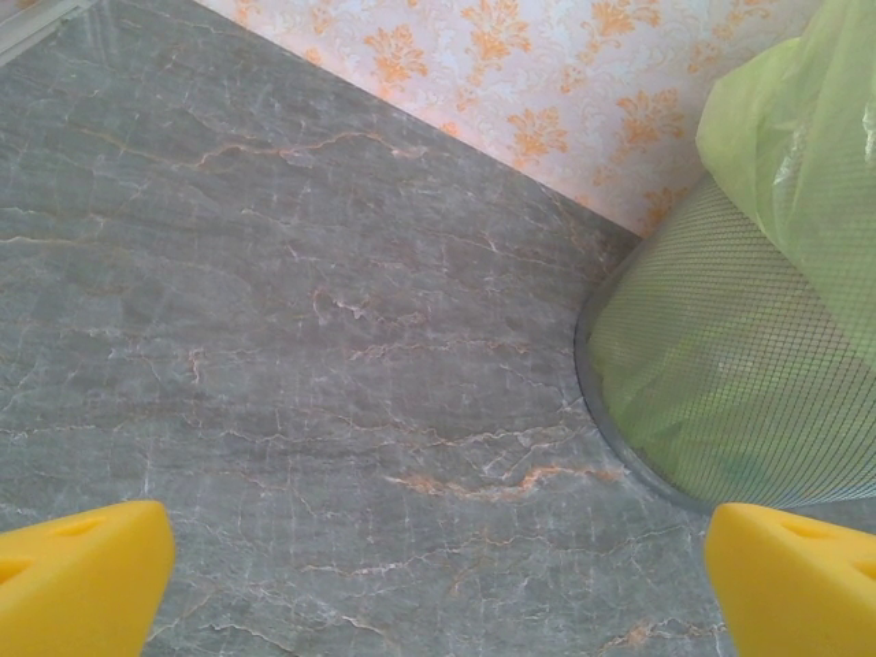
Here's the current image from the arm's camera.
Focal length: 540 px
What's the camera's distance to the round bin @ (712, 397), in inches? 12.2 inches
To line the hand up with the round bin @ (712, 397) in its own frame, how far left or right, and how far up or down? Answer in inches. right: 6.2 inches; down: 3.9 inches
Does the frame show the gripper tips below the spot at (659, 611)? no
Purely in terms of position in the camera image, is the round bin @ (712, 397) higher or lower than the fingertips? higher
